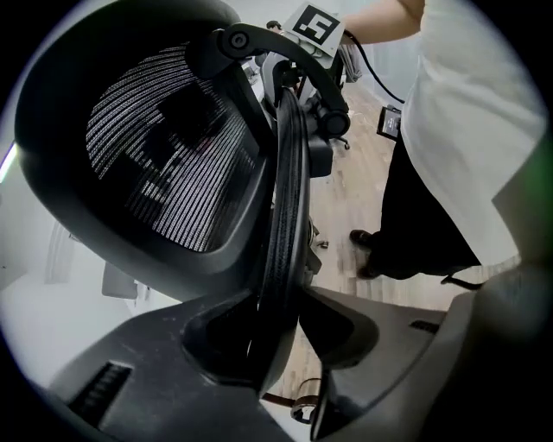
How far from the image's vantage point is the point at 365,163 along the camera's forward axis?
1.200 meters

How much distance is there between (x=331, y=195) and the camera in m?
1.220

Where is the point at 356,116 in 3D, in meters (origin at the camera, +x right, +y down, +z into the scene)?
(1.256, -1.676, 1.525)

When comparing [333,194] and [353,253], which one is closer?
[353,253]

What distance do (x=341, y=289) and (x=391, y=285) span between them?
0.411 m

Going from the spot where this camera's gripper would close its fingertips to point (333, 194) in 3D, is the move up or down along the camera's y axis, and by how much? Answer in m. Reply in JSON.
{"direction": "up", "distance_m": 0.323}

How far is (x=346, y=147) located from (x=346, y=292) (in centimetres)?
155.9

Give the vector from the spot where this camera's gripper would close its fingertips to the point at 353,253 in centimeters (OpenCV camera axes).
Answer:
(62.1, 20.5, 84.9)

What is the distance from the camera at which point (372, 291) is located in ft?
2.617

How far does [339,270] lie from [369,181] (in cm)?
92.1

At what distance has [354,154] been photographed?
4.243 ft

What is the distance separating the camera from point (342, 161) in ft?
4.315

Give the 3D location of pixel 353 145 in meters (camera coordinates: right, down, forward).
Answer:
(0.955, -0.952, 1.341)

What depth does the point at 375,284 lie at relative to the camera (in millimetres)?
810

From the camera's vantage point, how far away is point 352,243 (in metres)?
0.991

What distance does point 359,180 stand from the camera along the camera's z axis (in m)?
1.163

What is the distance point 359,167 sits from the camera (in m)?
1.208

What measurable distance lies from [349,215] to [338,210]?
0.371ft

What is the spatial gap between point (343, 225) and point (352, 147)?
1052 mm

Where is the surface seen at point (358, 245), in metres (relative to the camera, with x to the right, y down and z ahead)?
(0.672, 0.197, 0.967)

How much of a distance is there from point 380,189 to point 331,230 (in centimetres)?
65.9
